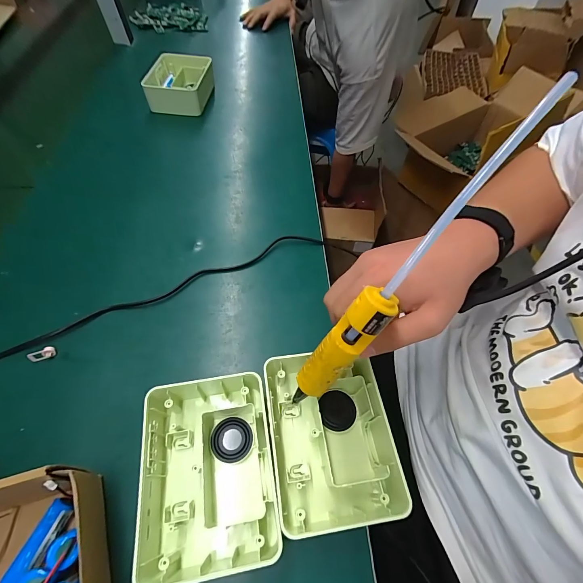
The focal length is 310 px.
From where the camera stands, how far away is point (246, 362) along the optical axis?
0.342 m

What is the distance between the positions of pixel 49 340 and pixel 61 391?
0.062 meters

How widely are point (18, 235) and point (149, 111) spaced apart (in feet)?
1.072

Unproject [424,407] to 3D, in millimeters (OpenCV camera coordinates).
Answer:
(155, 135, 356)

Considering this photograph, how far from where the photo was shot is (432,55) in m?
1.657

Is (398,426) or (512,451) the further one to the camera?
(398,426)

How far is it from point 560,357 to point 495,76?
174.9 cm

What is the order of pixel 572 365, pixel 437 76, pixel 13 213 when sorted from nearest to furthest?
1. pixel 572 365
2. pixel 13 213
3. pixel 437 76

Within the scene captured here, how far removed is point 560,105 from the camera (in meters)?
0.836

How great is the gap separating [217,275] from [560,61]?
1702 millimetres

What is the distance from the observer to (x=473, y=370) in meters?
0.332

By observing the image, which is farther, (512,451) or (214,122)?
(214,122)

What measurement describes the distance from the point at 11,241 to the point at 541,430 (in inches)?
27.05

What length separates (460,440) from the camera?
304mm

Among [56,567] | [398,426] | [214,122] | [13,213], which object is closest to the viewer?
[56,567]

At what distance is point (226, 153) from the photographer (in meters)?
0.543

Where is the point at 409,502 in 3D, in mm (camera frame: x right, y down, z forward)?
(92, 165, 241)

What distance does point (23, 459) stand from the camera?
11.27 inches

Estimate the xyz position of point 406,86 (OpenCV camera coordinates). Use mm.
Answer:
(578, -1030, 1540)

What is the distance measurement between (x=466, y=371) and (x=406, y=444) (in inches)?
4.48

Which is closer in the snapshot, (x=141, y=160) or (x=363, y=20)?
(x=141, y=160)

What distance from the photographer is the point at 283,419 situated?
0.308m

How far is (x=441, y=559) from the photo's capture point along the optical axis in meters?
0.327
